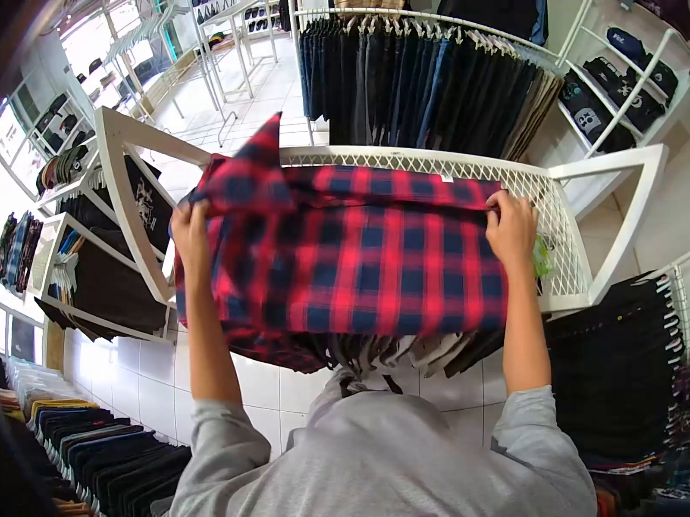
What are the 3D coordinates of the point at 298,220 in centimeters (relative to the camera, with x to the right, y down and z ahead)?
(-8.9, -7.1, 49.6)

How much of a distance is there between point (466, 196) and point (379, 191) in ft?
0.54

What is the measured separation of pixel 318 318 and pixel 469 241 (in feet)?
1.02

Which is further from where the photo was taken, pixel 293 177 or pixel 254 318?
pixel 293 177

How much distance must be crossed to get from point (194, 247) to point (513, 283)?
48.3cm

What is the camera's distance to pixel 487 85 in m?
1.07

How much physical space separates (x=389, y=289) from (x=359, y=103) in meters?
1.26

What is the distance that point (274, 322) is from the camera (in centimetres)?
45.9

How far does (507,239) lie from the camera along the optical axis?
37.0cm

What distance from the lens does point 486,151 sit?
1.42 m

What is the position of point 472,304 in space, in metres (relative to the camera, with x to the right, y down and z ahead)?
(0.224, 0.082, 0.426)

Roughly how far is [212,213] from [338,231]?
0.749 feet

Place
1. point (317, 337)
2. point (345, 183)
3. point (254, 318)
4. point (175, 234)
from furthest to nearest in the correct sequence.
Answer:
point (317, 337) > point (345, 183) > point (254, 318) > point (175, 234)

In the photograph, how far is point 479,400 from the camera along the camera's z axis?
3.933 ft

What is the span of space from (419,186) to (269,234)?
11.54 inches

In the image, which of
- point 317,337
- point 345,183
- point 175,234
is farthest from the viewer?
point 317,337

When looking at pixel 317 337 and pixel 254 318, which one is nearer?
pixel 254 318

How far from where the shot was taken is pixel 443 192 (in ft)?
1.50

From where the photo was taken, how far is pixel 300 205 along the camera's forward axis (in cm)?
50.3

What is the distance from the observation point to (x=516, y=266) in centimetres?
35.8

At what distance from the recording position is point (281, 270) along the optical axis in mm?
457

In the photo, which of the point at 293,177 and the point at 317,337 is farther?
the point at 317,337

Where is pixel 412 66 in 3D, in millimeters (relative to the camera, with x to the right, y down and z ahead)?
(305, -969, 1050)
